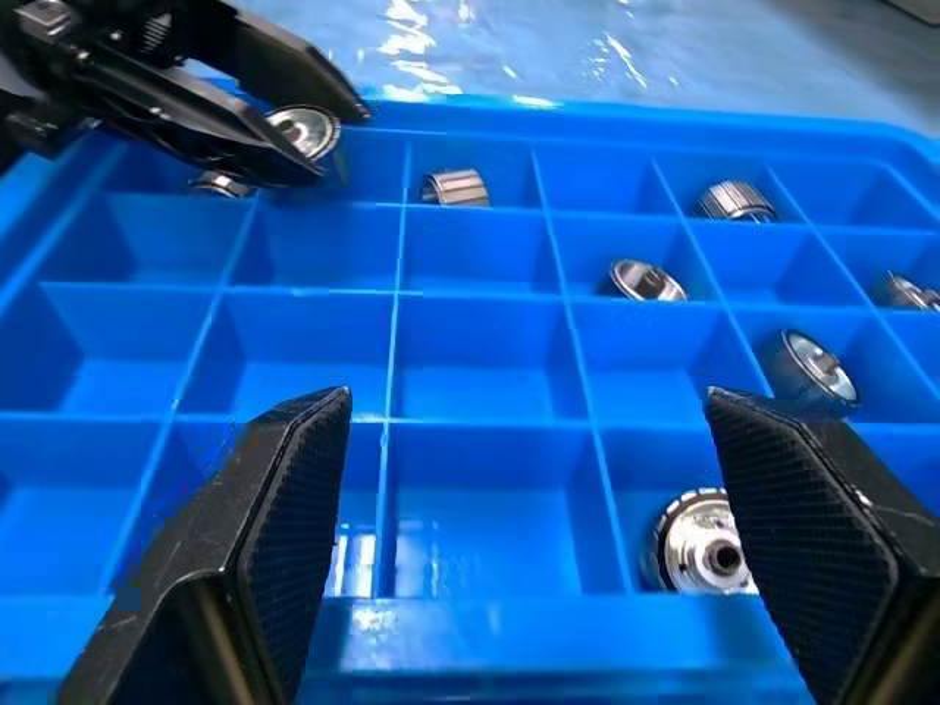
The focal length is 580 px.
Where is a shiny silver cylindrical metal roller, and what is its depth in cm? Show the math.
Pixel: (729, 199)
Edges: (701, 197), (769, 204)
Size in the image = √((769 - 701)² + (204 - 197)²) = 68 px
Actual size ≈ 2.7 cm
Distance = focal length × actual size / size in the image = 580 × 2.7 / 68 = 23.0 cm
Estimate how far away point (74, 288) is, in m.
0.166
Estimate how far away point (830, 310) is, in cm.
19.1
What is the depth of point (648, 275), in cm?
21.1
